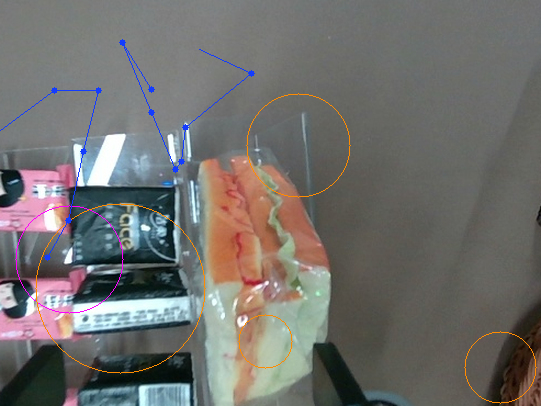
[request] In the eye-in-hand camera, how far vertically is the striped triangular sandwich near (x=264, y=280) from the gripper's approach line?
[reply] 0.9 in up
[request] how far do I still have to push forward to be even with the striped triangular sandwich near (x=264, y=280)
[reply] 0.3 in
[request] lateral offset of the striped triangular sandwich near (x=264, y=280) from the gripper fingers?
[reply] 1.1 in to the right
